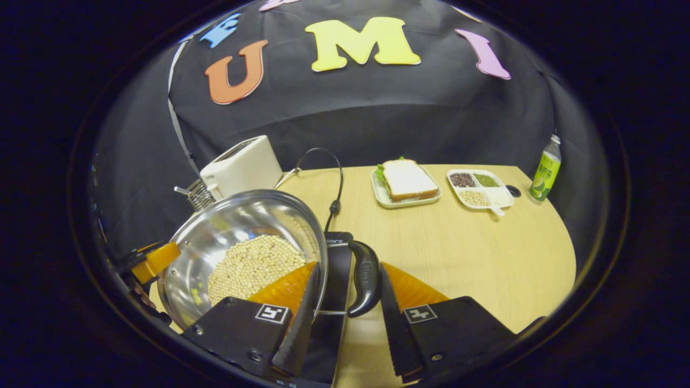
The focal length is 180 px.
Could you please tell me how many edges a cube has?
A cube has twelve edges.
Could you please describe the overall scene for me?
A gripper with black and orange fingers is held over a light wooden table set with various food items and a white appliance. A black curtain hangs behind the table, decorated with large colourful letters. The view is rounded and dark at the edges, as through a fisheye lens.
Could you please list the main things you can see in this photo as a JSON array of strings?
["metal bowl of pale beans", "white toaster", "sandwich on a plate", "divided tray of grains and beans", "bottle with a green label", "wooden table", "black cable", "black curtain", "colourful letters", "gripper fingers"]
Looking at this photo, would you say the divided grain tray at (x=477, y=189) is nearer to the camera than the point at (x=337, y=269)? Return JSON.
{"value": false}
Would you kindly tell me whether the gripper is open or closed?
It is open.
